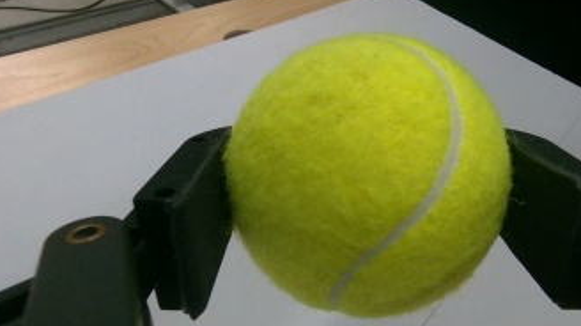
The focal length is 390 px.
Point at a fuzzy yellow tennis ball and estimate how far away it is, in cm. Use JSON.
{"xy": [367, 158], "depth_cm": 7.5}
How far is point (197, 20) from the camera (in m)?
0.433
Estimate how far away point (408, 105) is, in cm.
7.8
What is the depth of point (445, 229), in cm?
7.7
